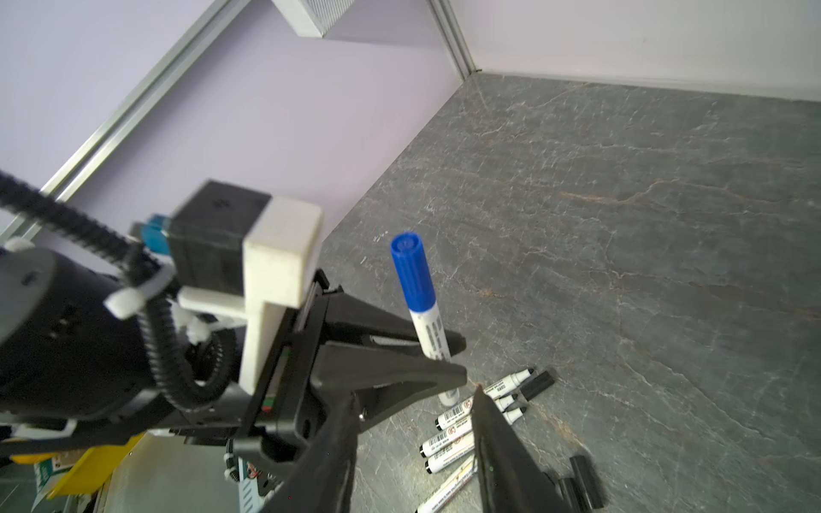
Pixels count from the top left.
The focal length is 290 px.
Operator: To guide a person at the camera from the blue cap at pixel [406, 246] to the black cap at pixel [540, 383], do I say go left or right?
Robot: Right.
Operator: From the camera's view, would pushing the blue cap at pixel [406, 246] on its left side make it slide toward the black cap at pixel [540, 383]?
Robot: Yes.
